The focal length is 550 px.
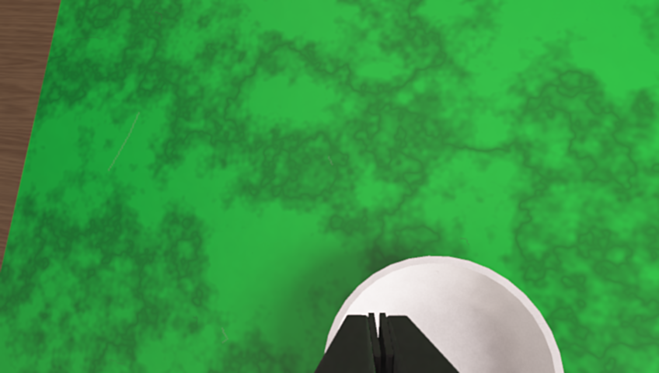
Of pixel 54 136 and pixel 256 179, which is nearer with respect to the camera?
pixel 256 179

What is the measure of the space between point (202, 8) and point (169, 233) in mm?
128

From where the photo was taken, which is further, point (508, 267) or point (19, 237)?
point (19, 237)

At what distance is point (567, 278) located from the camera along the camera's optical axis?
0.777 feet

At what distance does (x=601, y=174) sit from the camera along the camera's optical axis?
0.241m

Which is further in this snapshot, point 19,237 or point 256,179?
point 19,237

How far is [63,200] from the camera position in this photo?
315 mm

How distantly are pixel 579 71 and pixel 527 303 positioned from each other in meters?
0.109

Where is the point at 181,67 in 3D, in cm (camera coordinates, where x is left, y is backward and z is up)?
(8.3, -31.0, 6.7)

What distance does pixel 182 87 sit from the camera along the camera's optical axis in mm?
308

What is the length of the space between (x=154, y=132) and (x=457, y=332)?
0.191 m

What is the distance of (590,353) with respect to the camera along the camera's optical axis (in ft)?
0.752

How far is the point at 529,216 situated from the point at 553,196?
1.4 cm

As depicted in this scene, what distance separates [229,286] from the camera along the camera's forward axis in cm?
27.8

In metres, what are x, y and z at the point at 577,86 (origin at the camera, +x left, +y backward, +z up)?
(-0.112, -0.250, 0.045)

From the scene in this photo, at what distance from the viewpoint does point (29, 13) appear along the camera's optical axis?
1.488 metres

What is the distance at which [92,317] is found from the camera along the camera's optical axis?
0.296 m
